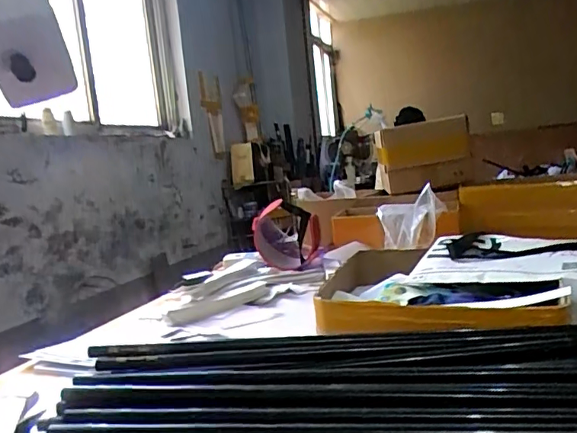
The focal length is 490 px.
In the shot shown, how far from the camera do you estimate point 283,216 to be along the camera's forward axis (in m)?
1.464

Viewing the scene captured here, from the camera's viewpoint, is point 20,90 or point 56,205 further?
point 56,205

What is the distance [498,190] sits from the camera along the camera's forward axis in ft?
4.182

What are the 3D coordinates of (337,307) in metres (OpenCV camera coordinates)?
(0.072, 0.133, 0.718)

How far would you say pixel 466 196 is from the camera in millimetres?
1283

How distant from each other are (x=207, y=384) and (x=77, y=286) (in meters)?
1.849

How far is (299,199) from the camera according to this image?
1511 mm

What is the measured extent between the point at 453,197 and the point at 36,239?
5.267ft

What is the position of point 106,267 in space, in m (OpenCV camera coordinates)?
(-0.831, 0.236, 2.321)

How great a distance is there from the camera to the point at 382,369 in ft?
1.839

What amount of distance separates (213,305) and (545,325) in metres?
0.621

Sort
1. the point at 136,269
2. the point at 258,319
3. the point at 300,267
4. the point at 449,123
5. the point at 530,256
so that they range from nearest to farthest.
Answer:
the point at 530,256 → the point at 258,319 → the point at 300,267 → the point at 449,123 → the point at 136,269

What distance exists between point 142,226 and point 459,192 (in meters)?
1.789

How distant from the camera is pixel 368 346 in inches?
23.46

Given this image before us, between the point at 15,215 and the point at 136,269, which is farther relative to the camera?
the point at 136,269

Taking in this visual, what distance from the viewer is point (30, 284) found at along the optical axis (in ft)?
6.358

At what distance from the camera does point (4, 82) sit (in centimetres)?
45.6

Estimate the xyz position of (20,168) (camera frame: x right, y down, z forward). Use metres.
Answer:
(-1.028, -0.184, 1.975)

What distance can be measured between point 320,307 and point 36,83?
0.466 meters

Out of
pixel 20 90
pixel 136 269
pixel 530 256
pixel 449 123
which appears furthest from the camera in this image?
pixel 136 269

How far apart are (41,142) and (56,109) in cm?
36.5

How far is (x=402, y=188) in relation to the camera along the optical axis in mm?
1461

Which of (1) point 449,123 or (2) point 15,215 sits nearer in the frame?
(1) point 449,123
